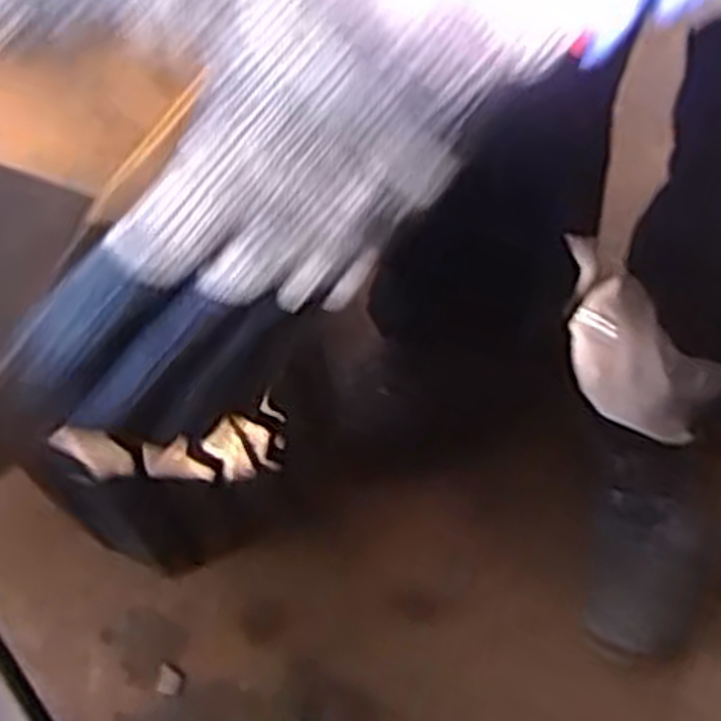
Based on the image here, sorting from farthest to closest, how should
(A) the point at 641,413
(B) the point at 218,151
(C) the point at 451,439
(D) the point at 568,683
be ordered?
(C) the point at 451,439 > (D) the point at 568,683 > (A) the point at 641,413 > (B) the point at 218,151

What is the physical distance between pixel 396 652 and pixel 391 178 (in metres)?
0.703

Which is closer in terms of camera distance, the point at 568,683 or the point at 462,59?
the point at 462,59

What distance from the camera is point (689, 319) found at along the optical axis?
0.741m

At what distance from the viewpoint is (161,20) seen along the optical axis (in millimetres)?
271

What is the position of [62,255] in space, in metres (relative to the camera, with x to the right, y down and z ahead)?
(-0.081, -0.029, 0.301)

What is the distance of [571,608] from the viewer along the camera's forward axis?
923mm

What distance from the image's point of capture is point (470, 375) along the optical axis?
1010 millimetres

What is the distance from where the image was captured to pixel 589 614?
34.41 inches

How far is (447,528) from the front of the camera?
0.971 metres

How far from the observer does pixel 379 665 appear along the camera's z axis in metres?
0.924

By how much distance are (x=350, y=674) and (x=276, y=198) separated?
2.316 ft

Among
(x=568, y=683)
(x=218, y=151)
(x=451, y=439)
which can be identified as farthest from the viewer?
(x=451, y=439)

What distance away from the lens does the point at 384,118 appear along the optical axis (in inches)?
11.03

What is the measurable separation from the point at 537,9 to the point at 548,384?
2.413 feet

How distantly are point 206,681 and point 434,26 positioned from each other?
753 millimetres

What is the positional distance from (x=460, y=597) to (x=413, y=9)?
734mm

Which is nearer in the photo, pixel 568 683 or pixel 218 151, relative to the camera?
pixel 218 151

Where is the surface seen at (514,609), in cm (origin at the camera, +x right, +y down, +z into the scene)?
(13.1, 21.0, 93.3)

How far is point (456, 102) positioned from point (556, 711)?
71.0 cm

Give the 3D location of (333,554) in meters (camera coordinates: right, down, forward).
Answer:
(-0.023, 0.168, 0.967)

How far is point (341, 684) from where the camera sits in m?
0.917

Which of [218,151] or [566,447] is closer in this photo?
[218,151]
